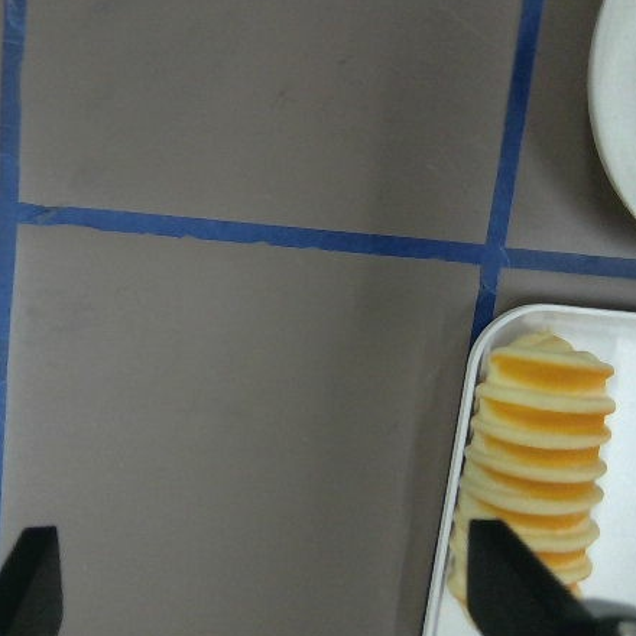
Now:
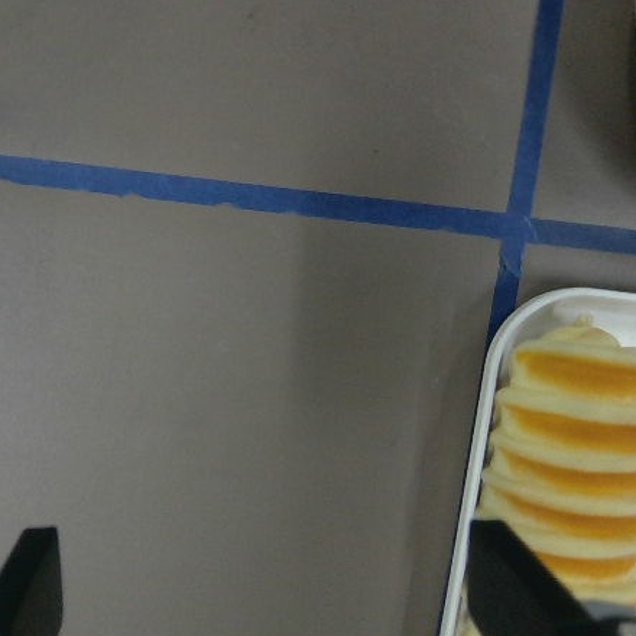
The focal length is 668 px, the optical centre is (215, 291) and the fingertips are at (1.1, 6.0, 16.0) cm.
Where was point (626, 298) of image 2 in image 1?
[579, 311]
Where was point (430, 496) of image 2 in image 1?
[423, 469]
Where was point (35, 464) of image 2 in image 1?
[112, 447]
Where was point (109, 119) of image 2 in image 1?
[170, 178]
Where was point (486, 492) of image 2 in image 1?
[467, 464]
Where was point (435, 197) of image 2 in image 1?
[428, 232]
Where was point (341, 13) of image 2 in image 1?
[353, 90]
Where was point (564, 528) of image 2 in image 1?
[526, 492]
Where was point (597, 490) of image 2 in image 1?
[553, 463]
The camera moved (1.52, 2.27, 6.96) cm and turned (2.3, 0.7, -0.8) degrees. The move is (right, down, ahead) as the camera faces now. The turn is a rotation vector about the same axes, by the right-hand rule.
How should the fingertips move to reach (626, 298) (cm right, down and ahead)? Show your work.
In image 1: (579, 311)
Lens distortion: small
Corrected for the turn = (579, 311) rotated by (-2.3, -0.7, 0.8) degrees = (569, 343)
Disparity in x = 569 - 626 = -57 px
Pixels from centre = 569 - 215 = 354 px
Depth = (focal length × move right - pixels from centre × move ahead) / disparity = (668 × 1.52 - 354 × 6.96) / (-57) = (1015.36 - 2463.84) / (-57) = -1448.48 / (-57) = 25.4 cm
Right of the camera = (x - centre x) × depth / focal length = (626 - 215) × 25.4 / 668 = 15.6 cm
Down from the camera = (y - centre y) × depth / focal length = (298 - 291) × 25.4 / 668 = 0.3 cm
From the fingertips = (right, down, depth) - fingertips = (15.6, 0.3, 25.4) - (1.1, 6.0, 16.0) = (14.5, -5.7, 9.4) cm
Between the fingers? no
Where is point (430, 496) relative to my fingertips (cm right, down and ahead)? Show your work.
In image 1: (423, 469)
Lens distortion: small, but there's too little parallax to triangulate reliably
Estimated depth ≈ 27.8 cm
Right of the camera = (x - centre x) × depth / focal length = (430 - 215) × 27.8 / 668 = 8.9 cm
Down from the camera = (y - centre y) × depth / focal length = (496 - 291) × 27.8 / 668 = 8.5 cm
From the fingertips = (right, down, depth) - fingertips = (8.9, 8.5, 27.8) - (1.1, 6.0, 16.0) = (7.8, 2.5, 11.8) cm
Between the fingers? no
